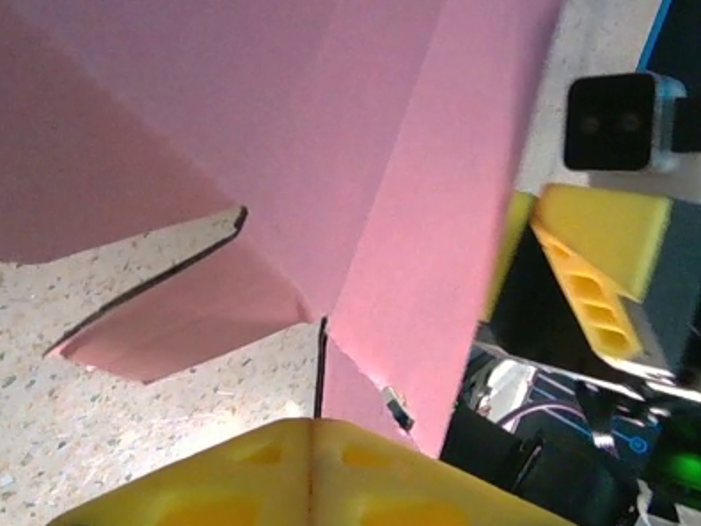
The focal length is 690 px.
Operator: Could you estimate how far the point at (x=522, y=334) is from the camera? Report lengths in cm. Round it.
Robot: Approximately 29 cm.
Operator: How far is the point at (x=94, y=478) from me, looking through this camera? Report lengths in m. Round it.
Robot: Around 0.25 m.
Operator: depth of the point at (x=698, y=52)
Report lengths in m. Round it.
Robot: 0.66 m from the camera.
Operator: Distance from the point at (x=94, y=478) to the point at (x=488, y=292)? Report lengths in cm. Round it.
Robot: That's roughly 16 cm.
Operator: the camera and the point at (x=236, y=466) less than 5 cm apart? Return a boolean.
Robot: false
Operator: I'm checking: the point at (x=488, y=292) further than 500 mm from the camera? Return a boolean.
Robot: false
